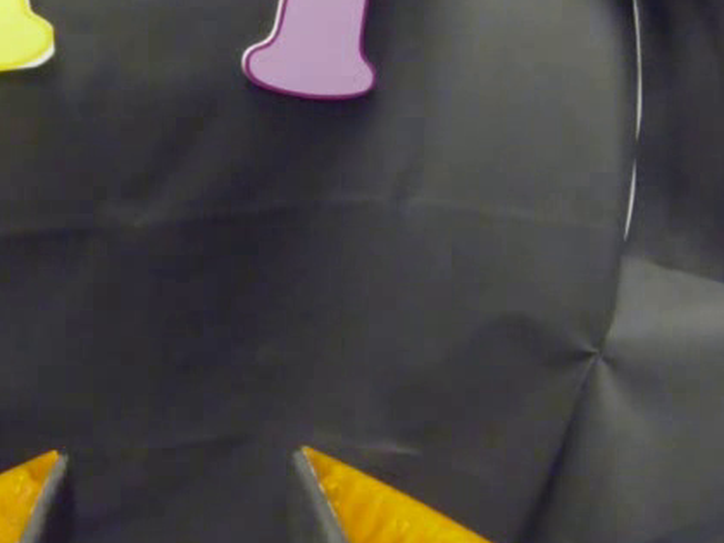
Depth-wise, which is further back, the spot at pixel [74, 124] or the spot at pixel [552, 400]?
Between the spot at pixel [552, 400] and the spot at pixel [74, 124], the one that lies farther from the camera is the spot at pixel [552, 400].
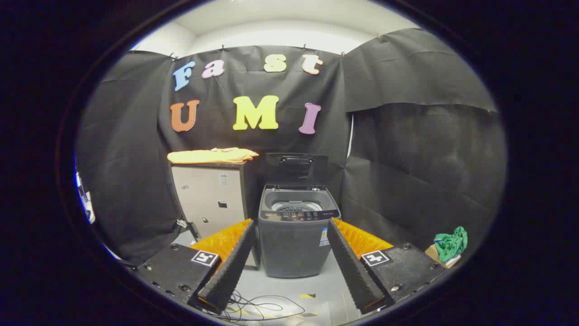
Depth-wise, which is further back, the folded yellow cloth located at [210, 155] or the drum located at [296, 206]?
Between the drum located at [296, 206] and the folded yellow cloth located at [210, 155], the one that lies farther from the camera is the drum.
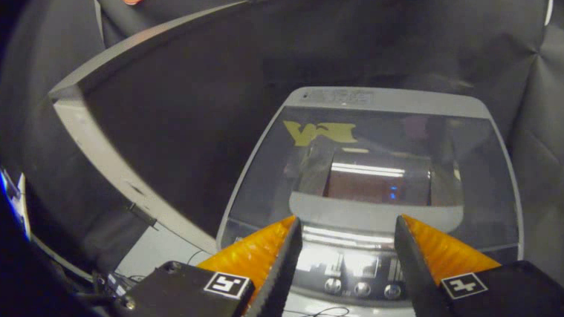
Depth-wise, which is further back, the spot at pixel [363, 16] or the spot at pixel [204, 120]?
Between the spot at pixel [204, 120] and the spot at pixel [363, 16], the one that lies farther from the camera is the spot at pixel [363, 16].
